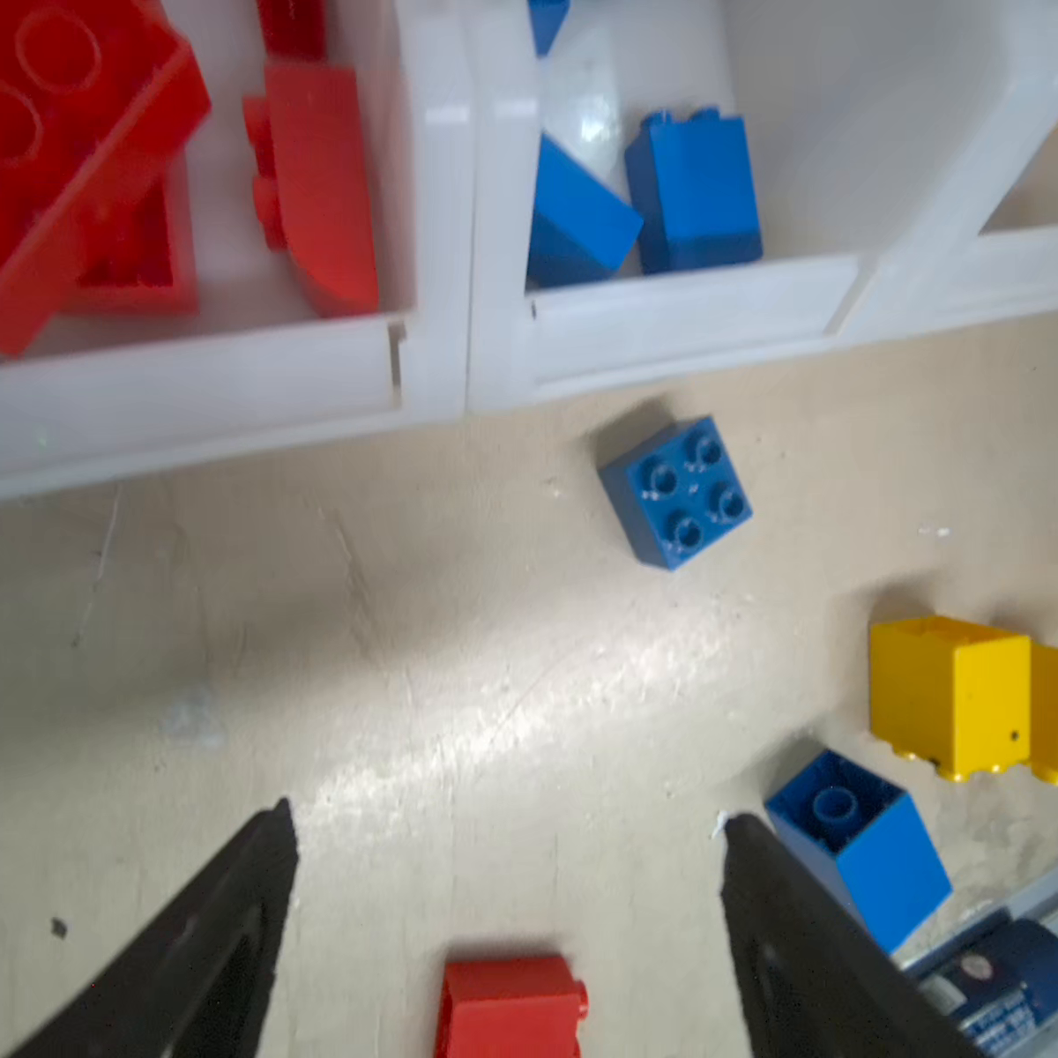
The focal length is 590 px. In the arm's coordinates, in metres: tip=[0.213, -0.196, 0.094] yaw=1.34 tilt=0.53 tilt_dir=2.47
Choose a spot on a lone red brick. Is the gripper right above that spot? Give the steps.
Lone red brick: at (510, 1002)
Going straight down, the gripper lands at: (435, 701)
Offset right in the picture ~ 0.020 m
Offset up in the picture ~ -0.079 m
Picture right, in the arm's axes = (cos(yaw), sin(yaw)) = (cos(1.34), sin(1.34)) = (0.229, 0.973)
Picture up, in the arm's axes = (-sin(yaw), cos(yaw)) = (-0.973, 0.229)
Move = offset right * picture right + offset up * picture up = 0.020 * (0.229, 0.973) + (-0.079) * (-0.973, 0.229) = (0.081, 0.001) m
New position = tip + move = (0.213, -0.196) + (0.081, 0.001) = (0.294, -0.195) m
Length of the move = sqrt(0.081**2 + 0.001**2) = 0.081 m
Lined up (within 0.02 m)? 0.081 >= 0.02, so no
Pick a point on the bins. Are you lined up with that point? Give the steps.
Bins: at (131, 412)
Going straight down, the gripper lands at: (435, 701)
Offset right in the picture ~ -0.065 m
Offset up in the picture ~ 0.069 m
Picture right, in the arm's axes = (cos(yaw), sin(yaw)) = (cos(1.34), sin(1.34)) = (0.229, 0.973)
Picture up, in the arm's axes = (-sin(yaw), cos(yaw)) = (-0.973, 0.229)
Move = offset right * picture right + offset up * picture up = -0.065 * (0.229, 0.973) + 0.069 * (-0.973, 0.229) = (-0.082, -0.047) m
New position = tip + move = (0.213, -0.196) + (-0.082, -0.047) = (0.131, -0.243) m
Length of the move = sqrt((-0.082)**2 + (-0.047)**2) = 0.095 m
Lined up (within 0.02 m)? 0.095 >= 0.02, so no
